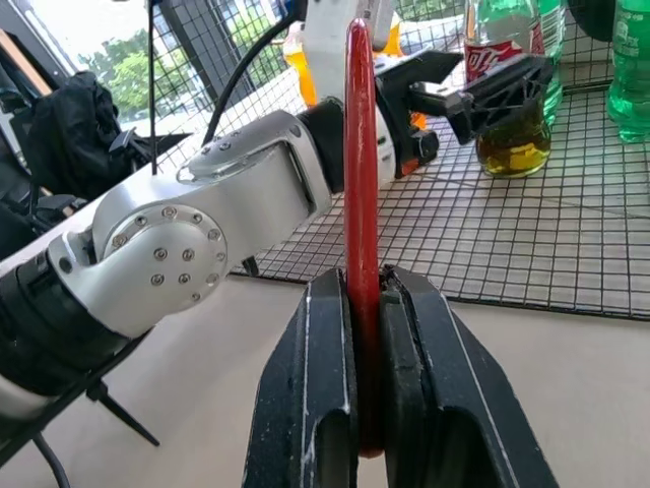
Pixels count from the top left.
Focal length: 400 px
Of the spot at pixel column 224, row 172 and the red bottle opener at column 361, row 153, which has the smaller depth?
The red bottle opener at column 361, row 153.
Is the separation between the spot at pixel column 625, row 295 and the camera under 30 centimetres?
Yep.
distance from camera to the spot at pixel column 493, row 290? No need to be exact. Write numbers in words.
Twenty-four centimetres.
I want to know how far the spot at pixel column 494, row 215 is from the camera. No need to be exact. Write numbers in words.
Twenty-nine centimetres.
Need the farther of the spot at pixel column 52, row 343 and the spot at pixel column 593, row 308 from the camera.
The spot at pixel column 593, row 308.
